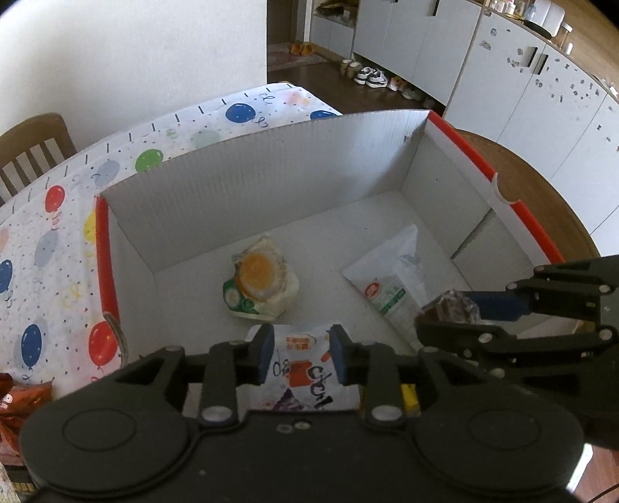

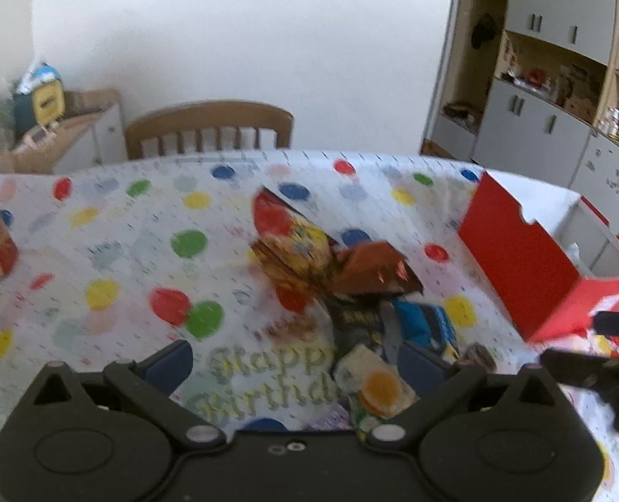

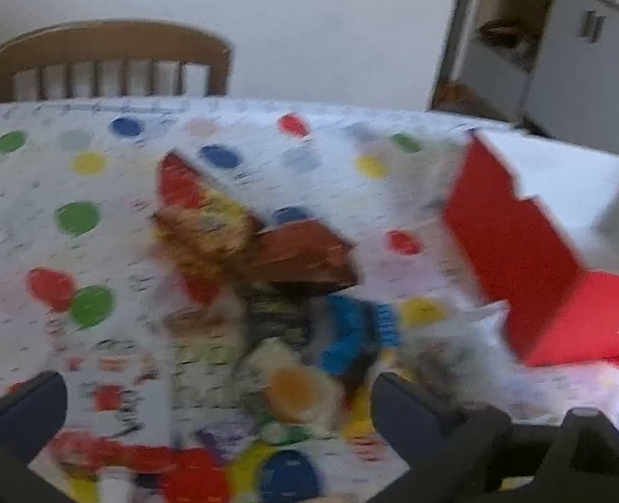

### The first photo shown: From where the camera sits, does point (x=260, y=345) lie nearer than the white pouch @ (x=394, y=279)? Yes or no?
yes

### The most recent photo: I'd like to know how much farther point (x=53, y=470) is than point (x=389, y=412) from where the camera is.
about 4.5 inches

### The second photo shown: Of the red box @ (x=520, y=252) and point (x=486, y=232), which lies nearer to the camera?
the red box @ (x=520, y=252)

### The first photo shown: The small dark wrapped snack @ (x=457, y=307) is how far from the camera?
about 5.9 inches

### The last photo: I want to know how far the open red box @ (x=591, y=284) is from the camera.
about 13.1 inches

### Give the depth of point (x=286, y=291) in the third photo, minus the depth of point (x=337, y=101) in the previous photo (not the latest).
-31.0 inches

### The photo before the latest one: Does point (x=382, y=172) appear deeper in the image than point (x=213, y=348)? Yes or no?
yes

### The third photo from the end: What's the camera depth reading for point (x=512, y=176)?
about 13.7 inches

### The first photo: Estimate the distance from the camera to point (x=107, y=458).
about 1.5 inches

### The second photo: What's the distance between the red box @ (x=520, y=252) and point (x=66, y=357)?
about 18.9 inches

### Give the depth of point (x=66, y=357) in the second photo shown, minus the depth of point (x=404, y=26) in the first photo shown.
-45.8 inches

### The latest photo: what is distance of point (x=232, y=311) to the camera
about 14.3 inches

